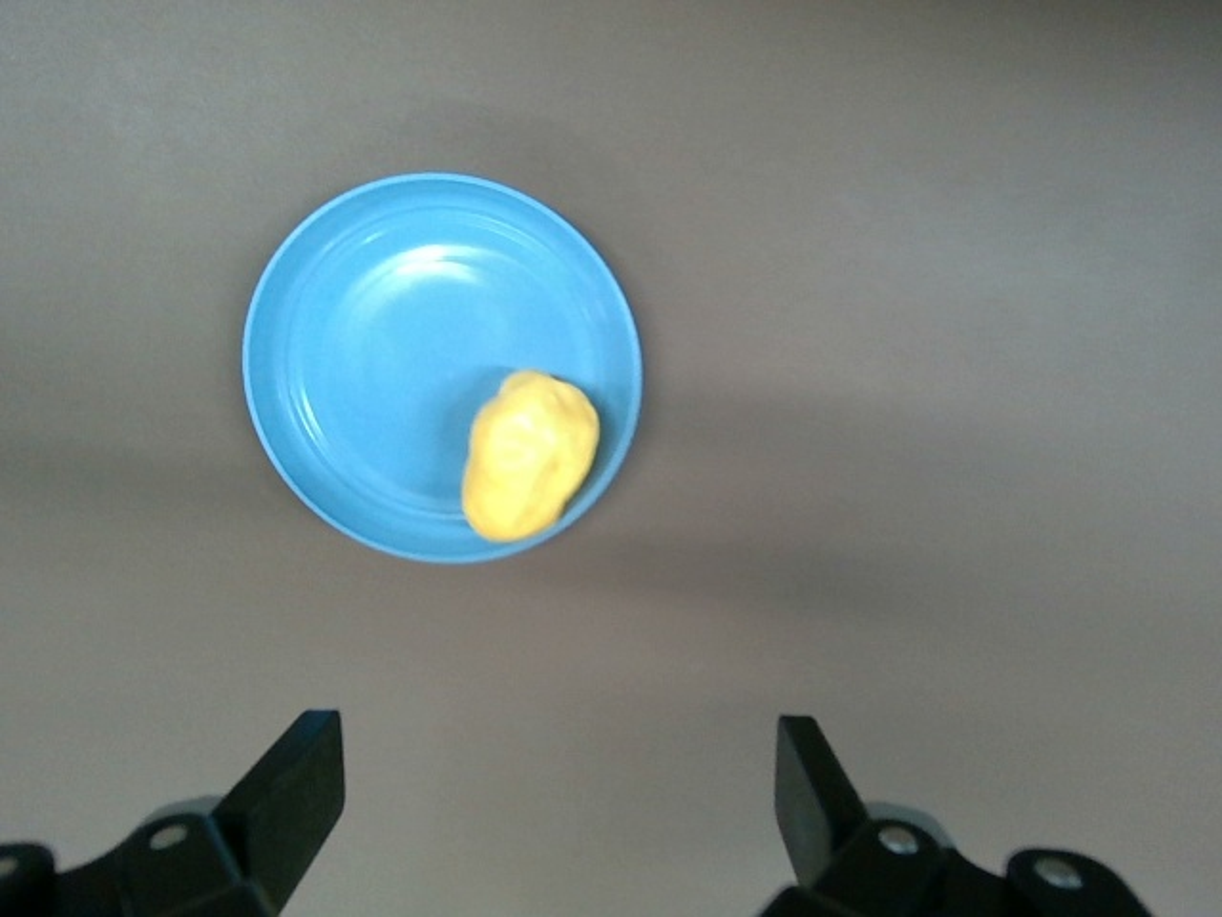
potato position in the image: column 531, row 451
